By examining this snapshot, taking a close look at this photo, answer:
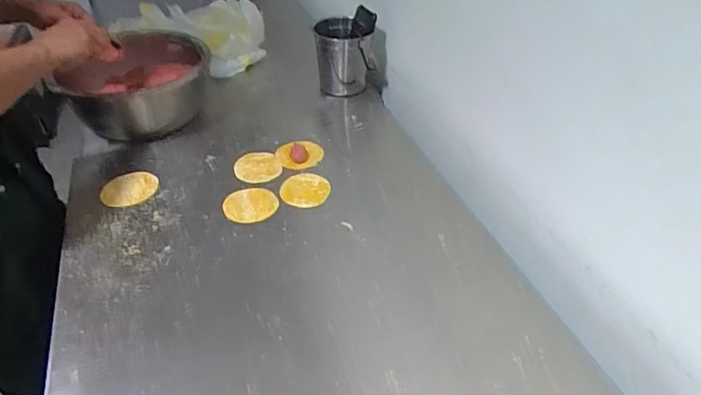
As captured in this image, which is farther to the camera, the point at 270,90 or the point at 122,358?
the point at 270,90

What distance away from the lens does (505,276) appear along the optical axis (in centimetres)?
64.5

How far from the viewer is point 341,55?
977 millimetres

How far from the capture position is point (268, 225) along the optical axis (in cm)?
74.6

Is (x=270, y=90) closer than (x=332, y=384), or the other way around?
(x=332, y=384)

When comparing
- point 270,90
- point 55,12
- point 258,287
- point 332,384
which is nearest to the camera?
point 332,384

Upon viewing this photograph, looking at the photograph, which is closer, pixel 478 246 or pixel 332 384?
pixel 332 384

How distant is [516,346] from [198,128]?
73.0 cm

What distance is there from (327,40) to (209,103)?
1.219 ft

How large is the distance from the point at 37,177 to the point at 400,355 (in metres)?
0.71

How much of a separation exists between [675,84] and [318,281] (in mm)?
978

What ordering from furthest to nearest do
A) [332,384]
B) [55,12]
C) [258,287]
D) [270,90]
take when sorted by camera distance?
[270,90], [55,12], [258,287], [332,384]

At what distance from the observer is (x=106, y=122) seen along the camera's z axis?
2.956ft

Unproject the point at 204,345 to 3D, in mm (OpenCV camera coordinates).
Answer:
(-178, 181, 592)

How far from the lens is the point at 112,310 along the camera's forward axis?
62.8 cm

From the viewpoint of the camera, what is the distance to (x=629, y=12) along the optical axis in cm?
104.1

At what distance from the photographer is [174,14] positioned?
1.19 meters

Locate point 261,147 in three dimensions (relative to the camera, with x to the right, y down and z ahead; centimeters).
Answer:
(-16.5, -9.3, 90.4)

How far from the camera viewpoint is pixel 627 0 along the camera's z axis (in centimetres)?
102.5

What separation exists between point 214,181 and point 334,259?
0.30 meters

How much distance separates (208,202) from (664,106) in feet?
3.42

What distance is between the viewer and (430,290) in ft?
2.10

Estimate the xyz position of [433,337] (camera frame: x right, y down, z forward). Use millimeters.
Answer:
(100, 169, 587)
